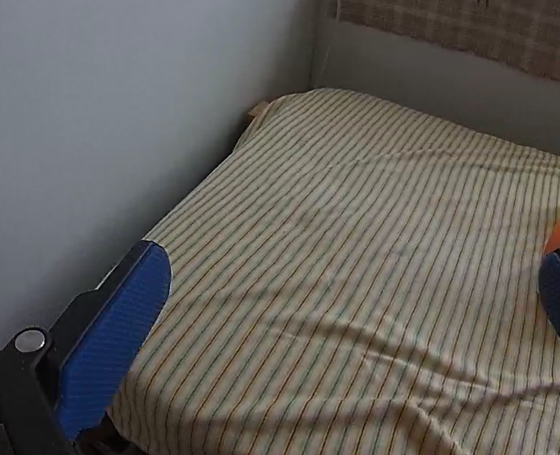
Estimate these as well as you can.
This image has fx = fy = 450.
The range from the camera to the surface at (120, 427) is 285 millimetres.
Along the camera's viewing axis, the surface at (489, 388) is 255 millimetres out.
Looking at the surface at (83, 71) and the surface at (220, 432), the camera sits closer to the surface at (220, 432).
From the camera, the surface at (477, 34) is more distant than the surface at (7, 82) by 271 millimetres.
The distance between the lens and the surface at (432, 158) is 452 millimetres.
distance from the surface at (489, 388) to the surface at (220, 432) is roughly 166 millimetres
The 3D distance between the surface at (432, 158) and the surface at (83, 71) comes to 352 millimetres.
